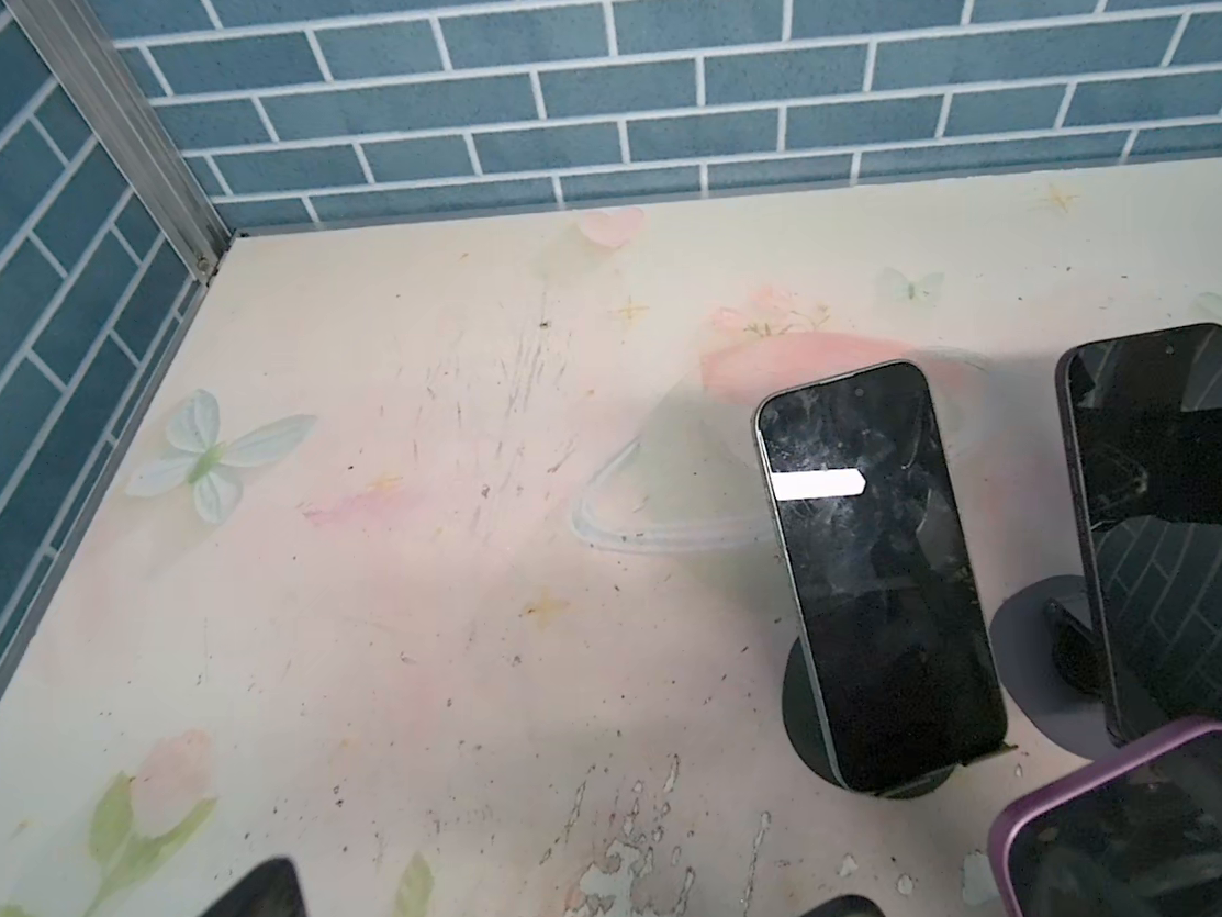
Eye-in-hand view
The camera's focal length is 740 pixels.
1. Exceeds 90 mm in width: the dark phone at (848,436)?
Nope
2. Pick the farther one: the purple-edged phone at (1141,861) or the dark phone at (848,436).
The dark phone
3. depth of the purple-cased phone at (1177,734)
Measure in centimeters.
~18.5 cm
